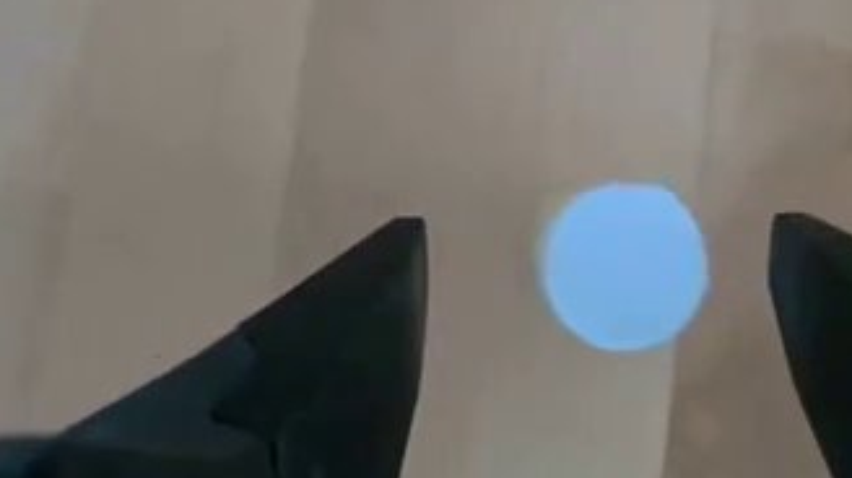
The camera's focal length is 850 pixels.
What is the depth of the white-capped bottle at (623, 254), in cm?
13.6
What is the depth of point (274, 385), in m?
0.065
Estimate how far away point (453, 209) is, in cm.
19.4
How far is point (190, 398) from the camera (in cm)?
6.3
